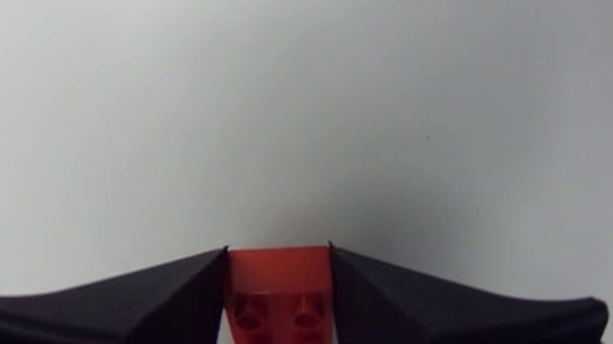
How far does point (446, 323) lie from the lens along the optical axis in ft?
0.148

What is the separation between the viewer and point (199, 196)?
12.0cm

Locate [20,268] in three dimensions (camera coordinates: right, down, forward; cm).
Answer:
(-12.3, 4.4, 12.8)

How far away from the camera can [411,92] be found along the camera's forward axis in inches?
4.44

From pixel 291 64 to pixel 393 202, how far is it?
56 millimetres

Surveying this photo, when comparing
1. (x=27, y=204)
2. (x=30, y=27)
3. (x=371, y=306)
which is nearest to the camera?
(x=371, y=306)

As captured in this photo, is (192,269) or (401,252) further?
(401,252)

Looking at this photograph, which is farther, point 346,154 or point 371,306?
point 346,154

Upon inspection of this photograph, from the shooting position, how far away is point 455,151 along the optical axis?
11.9 centimetres

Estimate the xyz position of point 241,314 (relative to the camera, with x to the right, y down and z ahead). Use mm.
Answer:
(-18, 40, 100)

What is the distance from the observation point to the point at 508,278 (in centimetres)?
13.8

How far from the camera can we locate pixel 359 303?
7.9 centimetres

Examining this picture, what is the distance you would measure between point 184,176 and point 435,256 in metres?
0.093

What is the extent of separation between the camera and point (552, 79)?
11.3cm

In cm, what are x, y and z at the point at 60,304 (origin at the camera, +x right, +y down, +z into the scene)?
(-3.6, 2.1, 4.6)

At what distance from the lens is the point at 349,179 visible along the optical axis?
121mm

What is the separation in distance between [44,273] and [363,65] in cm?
14.9

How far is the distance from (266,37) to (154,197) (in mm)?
64

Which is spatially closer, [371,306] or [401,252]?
[371,306]

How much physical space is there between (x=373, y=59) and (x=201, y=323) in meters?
0.086

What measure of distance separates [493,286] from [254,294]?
101 mm

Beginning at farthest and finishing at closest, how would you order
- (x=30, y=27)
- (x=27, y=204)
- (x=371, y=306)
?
1. (x=27, y=204)
2. (x=30, y=27)
3. (x=371, y=306)

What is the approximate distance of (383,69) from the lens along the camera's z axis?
11.0 centimetres
